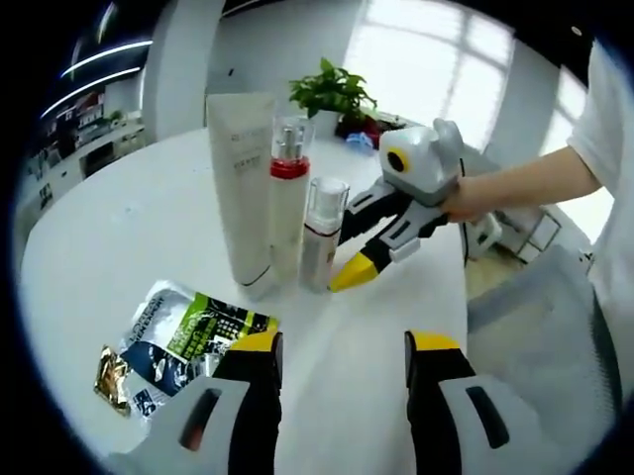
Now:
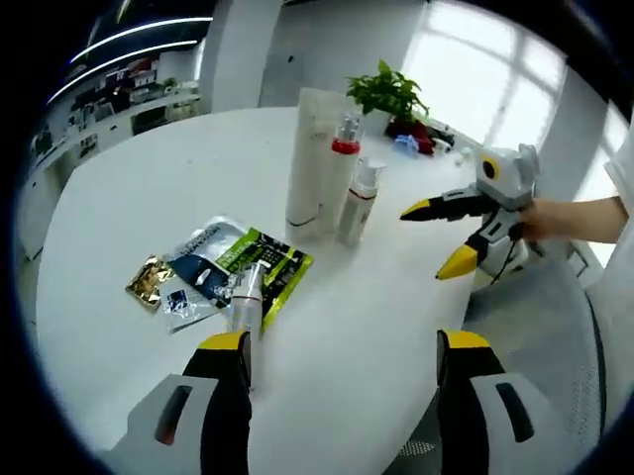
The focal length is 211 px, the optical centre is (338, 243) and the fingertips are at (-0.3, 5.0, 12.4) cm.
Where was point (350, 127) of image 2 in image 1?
[292, 139]
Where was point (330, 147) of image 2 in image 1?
[268, 173]
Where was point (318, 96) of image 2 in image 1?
[235, 105]
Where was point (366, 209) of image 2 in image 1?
[330, 247]
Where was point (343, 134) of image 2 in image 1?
[285, 150]
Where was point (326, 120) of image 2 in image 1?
[254, 138]
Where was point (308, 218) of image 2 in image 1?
[260, 271]
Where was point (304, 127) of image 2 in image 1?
[223, 154]
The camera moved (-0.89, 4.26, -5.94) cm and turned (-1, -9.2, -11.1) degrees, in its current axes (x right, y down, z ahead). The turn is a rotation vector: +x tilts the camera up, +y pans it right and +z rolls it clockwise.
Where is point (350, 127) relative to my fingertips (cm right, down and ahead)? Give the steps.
Same point in image 1: (292, 139)
Lens distortion: too large to triangulate
Estimated depth ≈ 21.3 cm
Right of the camera ≈ 1.4 cm
Down from the camera ≈ -13.3 cm
Offset = (right, down, depth) - fingertips = (1.4, -13.3, 21.3) - (-0.3, 5.0, 12.4) = (1.7, -18.3, 8.9) cm
Between the fingers? no
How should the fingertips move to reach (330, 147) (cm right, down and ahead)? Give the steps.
Same point in image 1: (268, 173)
Lens distortion: too large to triangulate
Estimated depth ≈ 21.0 cm
Right of the camera ≈ -0.8 cm
Down from the camera ≈ -10.4 cm
Offset = (right, down, depth) - fingertips = (-0.8, -10.4, 21.0) - (-0.3, 5.0, 12.4) = (-0.5, -15.4, 8.6) cm
Between the fingers? no
